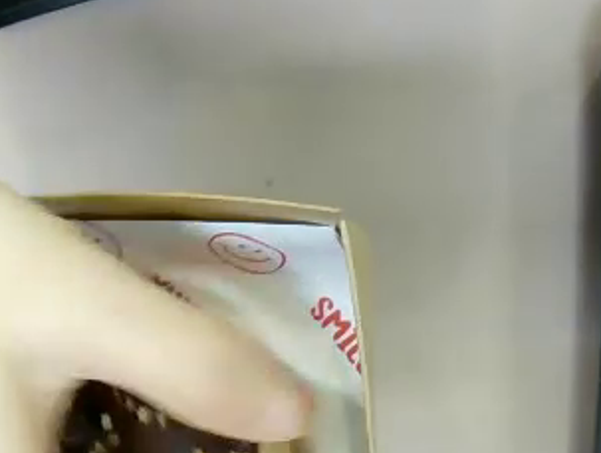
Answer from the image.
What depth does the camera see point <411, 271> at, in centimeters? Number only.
32.7
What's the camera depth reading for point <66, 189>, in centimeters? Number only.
34.8
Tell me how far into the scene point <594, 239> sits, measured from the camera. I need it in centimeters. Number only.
30.7
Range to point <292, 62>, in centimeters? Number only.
31.5
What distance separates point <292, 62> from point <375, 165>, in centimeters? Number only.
5.9
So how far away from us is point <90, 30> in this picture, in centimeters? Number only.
32.8
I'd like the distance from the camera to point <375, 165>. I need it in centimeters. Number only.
31.9
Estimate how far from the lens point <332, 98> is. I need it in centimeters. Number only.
31.6
